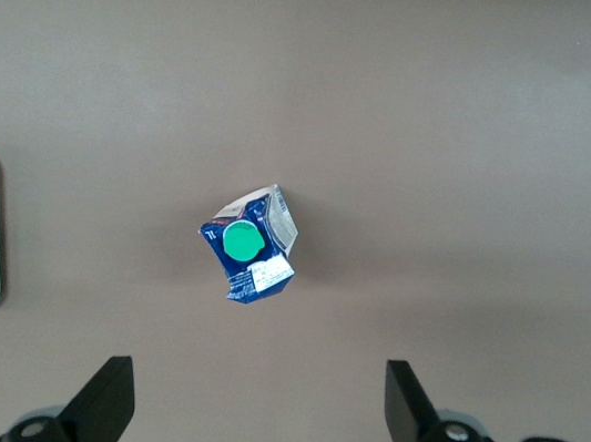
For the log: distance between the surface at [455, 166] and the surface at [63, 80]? 50.6 centimeters
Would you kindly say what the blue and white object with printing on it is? It looks like a crumpled drink carton, such as a milk carton.
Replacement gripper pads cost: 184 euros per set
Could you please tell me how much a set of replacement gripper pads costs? A set of replacement gripper pads costs 184 euros.
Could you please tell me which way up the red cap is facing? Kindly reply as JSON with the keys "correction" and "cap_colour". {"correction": "There is no red cap in view; the round cap is green and faces the camera.", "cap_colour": "green"}
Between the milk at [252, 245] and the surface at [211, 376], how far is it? ~28.9 centimeters
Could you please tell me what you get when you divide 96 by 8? Twelve
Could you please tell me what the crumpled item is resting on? The crumpled item is resting on a plain greyish surface.
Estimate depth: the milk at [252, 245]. 38.7 centimeters.
